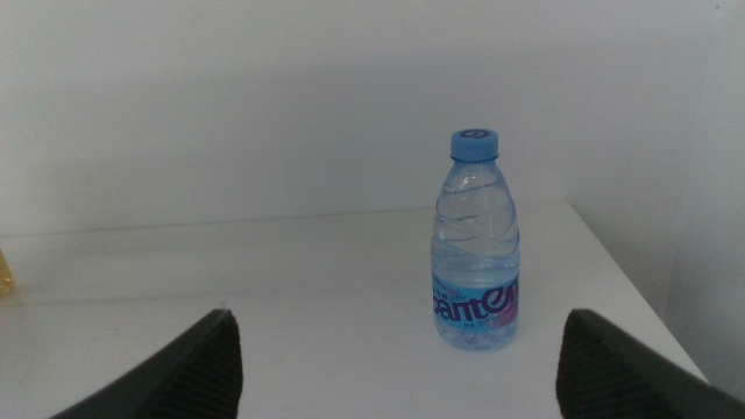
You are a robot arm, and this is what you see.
remaining gripper advance to the bottle at (477,233): 239 millimetres
L/R offset from the fingertips to the bottle at (477,233): 66 millimetres right
